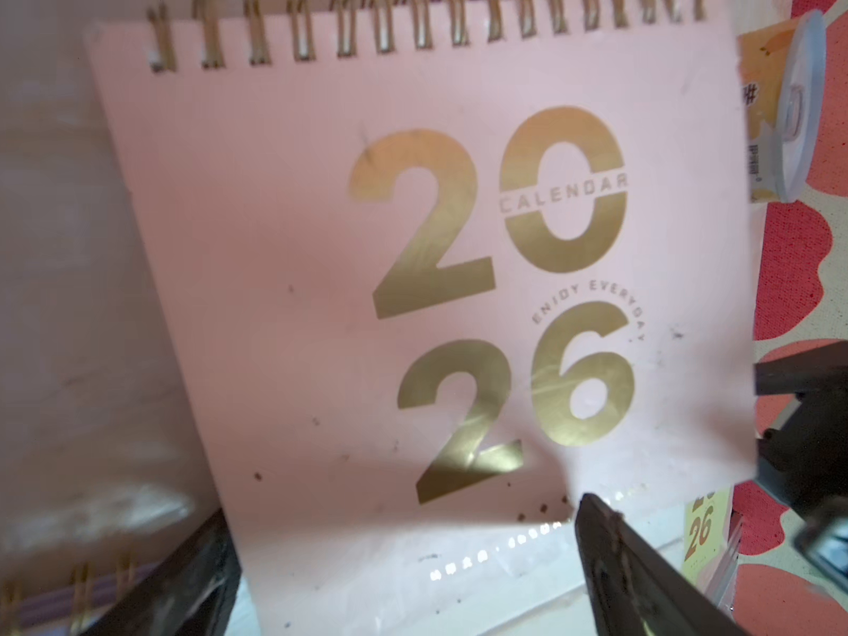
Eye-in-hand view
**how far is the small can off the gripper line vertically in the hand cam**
111 mm up

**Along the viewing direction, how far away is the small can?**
143 mm

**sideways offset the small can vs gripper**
152 mm right

